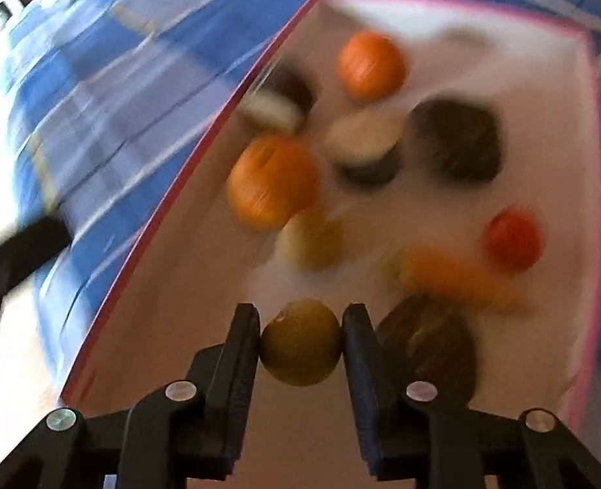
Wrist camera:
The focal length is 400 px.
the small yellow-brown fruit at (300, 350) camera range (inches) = 4.2
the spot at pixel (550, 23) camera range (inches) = 7.1
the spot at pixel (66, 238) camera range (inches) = 4.7
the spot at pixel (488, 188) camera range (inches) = 6.8
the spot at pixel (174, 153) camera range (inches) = 9.1
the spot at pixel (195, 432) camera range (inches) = 2.8
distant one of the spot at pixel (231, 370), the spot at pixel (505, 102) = spot at pixel (505, 102)
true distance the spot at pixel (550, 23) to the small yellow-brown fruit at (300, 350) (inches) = 9.2
